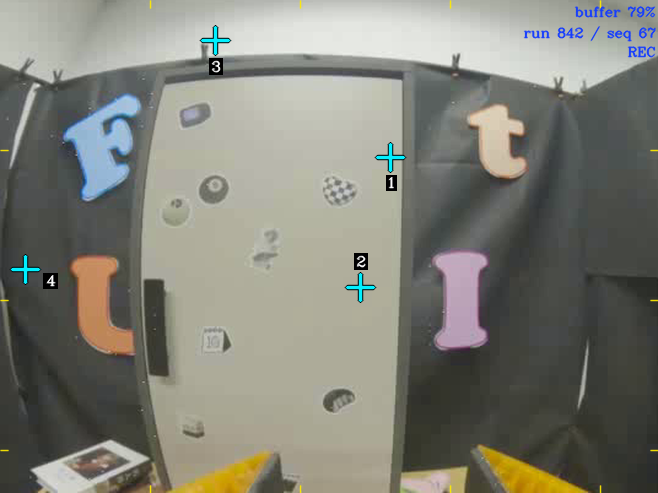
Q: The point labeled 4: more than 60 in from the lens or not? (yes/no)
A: no
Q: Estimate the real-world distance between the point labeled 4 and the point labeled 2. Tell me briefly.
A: Around 42.7 in, point to point.
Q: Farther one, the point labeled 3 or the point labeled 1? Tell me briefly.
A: The point labeled 3.
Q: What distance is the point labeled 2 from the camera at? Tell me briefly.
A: It's roughly 19.9 in from the lens.
